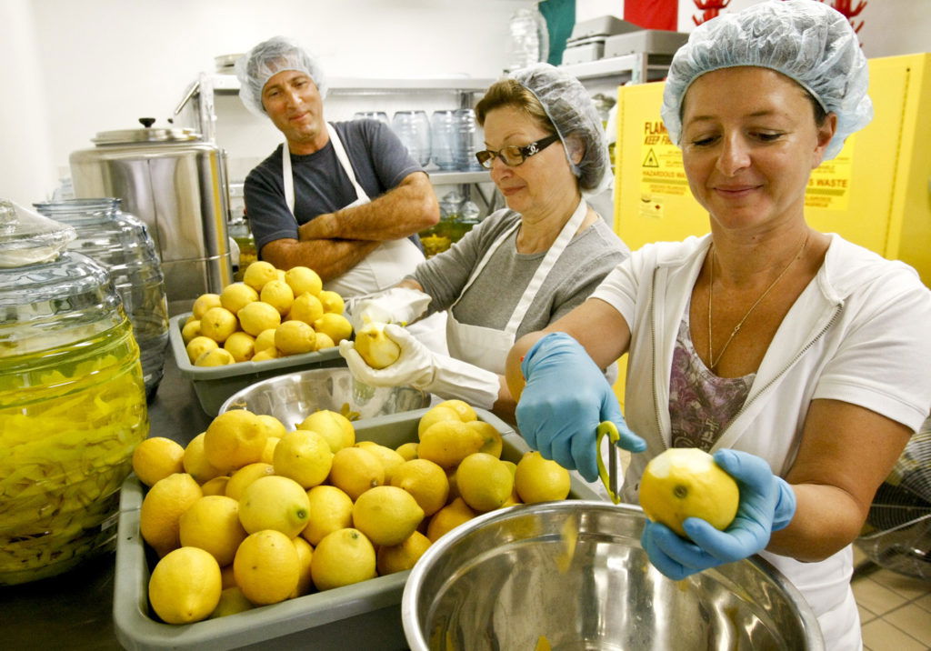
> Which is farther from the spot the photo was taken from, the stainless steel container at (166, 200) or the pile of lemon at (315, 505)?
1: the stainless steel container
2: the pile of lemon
1
